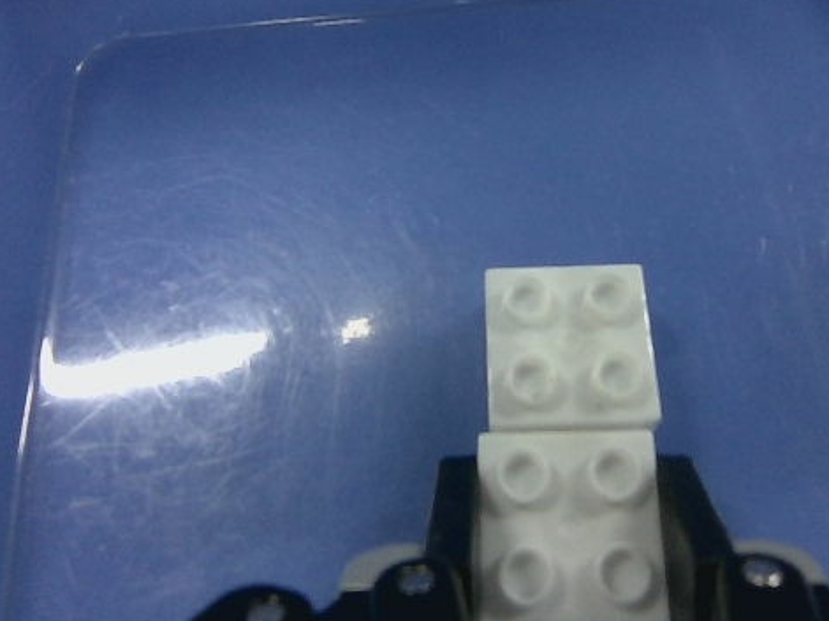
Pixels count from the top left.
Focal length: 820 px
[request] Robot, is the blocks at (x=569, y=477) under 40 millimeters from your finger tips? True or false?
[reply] true
